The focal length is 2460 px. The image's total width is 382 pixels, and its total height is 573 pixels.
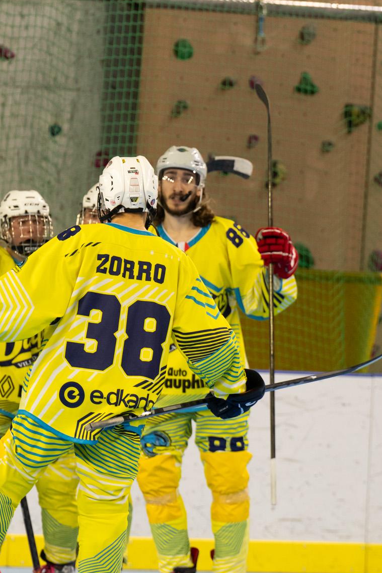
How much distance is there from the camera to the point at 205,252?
7.87 metres

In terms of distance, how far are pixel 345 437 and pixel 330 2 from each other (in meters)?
4.06

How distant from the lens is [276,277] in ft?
26.3

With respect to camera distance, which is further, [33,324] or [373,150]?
[373,150]

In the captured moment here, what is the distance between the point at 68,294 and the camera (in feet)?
18.8

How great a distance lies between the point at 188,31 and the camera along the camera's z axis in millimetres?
14141

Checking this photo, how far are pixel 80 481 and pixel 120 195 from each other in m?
0.70

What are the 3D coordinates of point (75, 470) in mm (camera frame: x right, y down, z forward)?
(-350, 558, 7457)

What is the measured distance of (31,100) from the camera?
45.2 ft

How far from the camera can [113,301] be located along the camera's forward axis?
227 inches

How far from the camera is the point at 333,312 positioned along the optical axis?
12622mm

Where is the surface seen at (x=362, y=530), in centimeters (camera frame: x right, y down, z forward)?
(75, 107, 1078)

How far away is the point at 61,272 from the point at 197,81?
335 inches

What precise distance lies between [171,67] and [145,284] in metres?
8.37

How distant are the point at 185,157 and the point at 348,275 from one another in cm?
492

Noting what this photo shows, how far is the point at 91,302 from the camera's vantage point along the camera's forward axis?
575cm

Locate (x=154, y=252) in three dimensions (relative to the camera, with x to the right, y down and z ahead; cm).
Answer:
(-9, -8, 589)

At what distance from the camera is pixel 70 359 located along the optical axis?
226 inches

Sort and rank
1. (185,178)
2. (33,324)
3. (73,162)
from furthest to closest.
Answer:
1. (73,162)
2. (185,178)
3. (33,324)

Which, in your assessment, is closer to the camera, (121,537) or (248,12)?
(121,537)

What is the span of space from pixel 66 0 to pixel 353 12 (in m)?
1.65

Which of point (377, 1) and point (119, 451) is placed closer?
point (119, 451)

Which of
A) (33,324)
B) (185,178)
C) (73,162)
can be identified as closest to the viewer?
(33,324)
